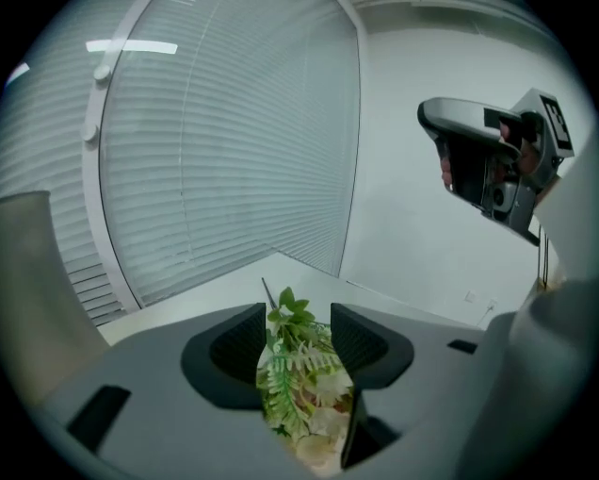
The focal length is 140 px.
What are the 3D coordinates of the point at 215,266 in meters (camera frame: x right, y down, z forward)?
(-0.215, 0.068, 0.329)

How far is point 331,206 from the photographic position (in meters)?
0.709

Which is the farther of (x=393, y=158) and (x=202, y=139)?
(x=393, y=158)

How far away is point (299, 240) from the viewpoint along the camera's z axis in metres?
0.574

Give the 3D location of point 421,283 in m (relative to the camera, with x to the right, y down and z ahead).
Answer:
(0.730, 0.263, 0.684)

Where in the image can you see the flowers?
[299,381]

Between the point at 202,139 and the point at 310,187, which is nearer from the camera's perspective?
the point at 202,139

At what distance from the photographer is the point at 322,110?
1.505 ft

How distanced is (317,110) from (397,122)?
55.3 cm

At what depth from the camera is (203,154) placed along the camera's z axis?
0.232 m

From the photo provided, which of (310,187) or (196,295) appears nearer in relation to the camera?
(196,295)

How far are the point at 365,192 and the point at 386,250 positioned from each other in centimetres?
37.1

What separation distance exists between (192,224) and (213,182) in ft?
0.335

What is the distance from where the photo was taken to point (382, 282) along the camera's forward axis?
0.831 meters

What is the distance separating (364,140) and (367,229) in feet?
1.841

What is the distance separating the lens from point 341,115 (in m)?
0.567

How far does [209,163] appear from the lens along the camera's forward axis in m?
0.248

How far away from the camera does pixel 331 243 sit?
32.36 inches
